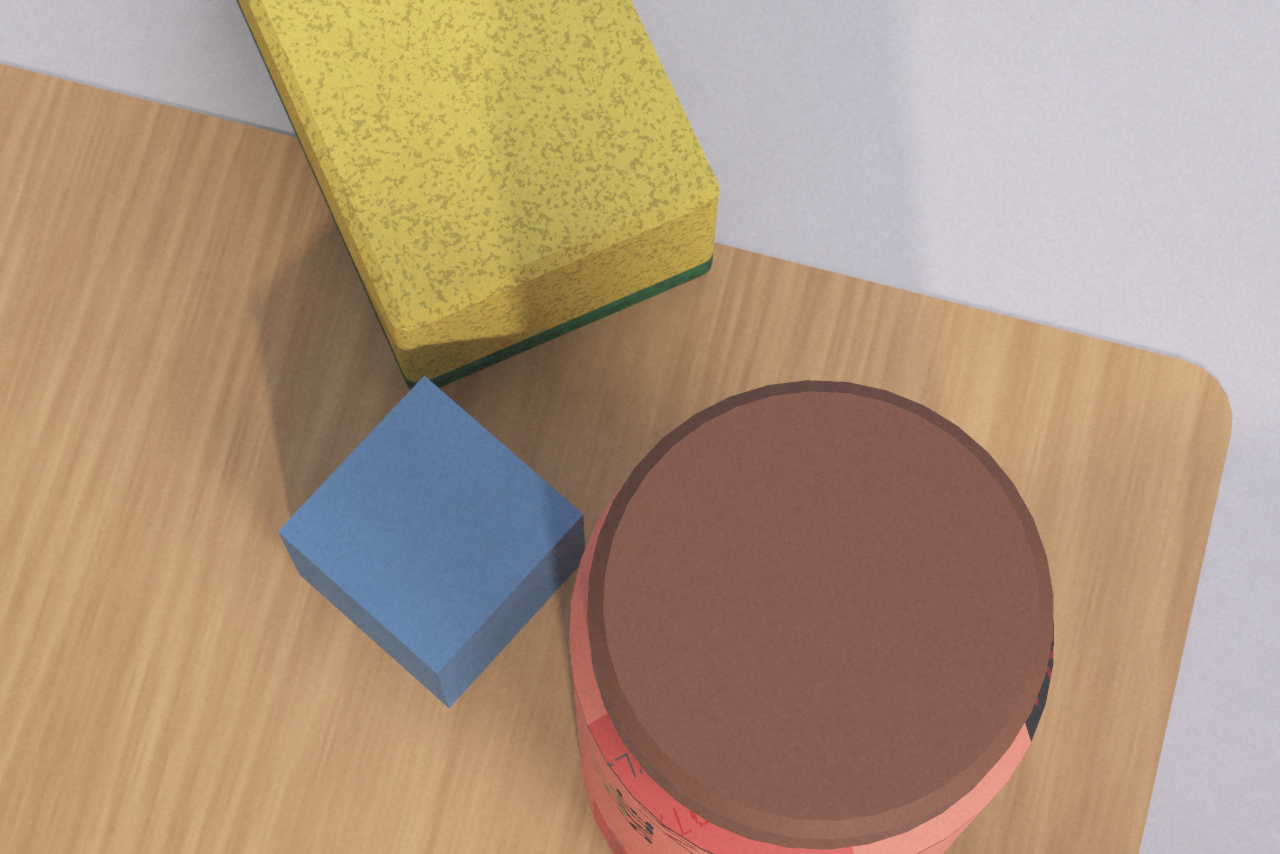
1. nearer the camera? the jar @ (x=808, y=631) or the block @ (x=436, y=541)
Between the jar @ (x=808, y=631) and the block @ (x=436, y=541), the lens is nearest to the jar.
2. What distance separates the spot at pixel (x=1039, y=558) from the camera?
The distance from the camera to the spot at pixel (x=1039, y=558) comes out to 38.1 cm.
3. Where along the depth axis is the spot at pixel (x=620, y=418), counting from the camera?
The depth at the spot at pixel (x=620, y=418) is 51.1 cm.
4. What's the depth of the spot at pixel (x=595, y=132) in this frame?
The camera sees the spot at pixel (x=595, y=132) at a depth of 48.0 cm.
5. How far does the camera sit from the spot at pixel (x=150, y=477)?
The photo places the spot at pixel (x=150, y=477) at a depth of 50.8 cm.
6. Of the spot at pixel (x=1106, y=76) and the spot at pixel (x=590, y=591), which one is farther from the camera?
Of the pair the spot at pixel (x=590, y=591) and the spot at pixel (x=1106, y=76), the one farther out is the spot at pixel (x=1106, y=76).
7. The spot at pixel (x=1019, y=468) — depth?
Measured from the camera, the spot at pixel (x=1019, y=468) is 50.9 cm away.
